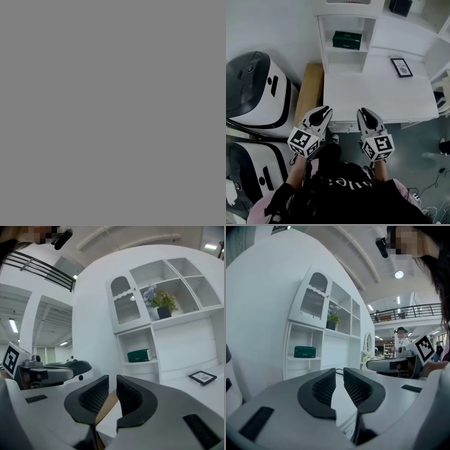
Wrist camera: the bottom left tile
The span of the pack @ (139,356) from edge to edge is 0.084 meters.
